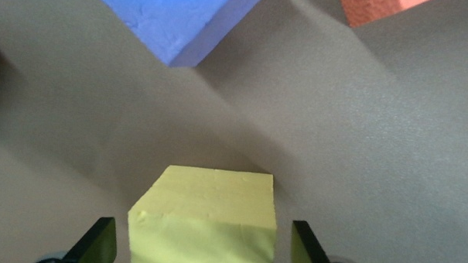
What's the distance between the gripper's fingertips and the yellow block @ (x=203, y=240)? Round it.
4 cm

